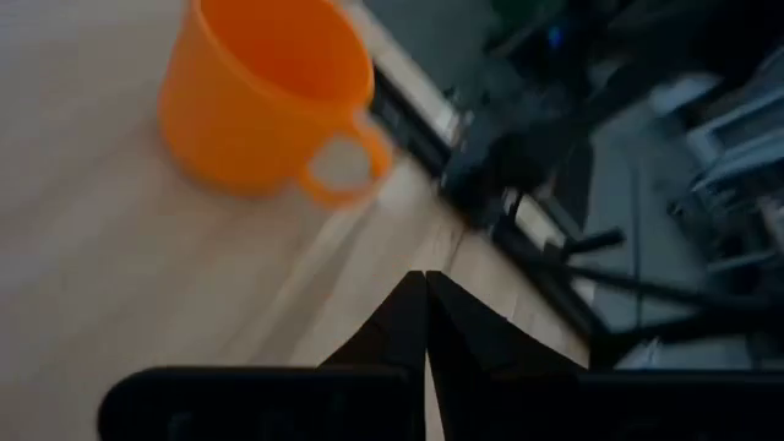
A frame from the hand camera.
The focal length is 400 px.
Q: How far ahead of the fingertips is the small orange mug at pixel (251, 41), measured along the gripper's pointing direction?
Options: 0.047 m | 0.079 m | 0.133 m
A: 0.133 m
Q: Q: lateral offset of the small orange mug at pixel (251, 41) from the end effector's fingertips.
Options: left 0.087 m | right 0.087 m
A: left 0.087 m
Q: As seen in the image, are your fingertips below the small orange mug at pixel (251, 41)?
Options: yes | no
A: yes
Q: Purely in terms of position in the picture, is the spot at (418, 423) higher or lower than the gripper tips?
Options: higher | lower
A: lower
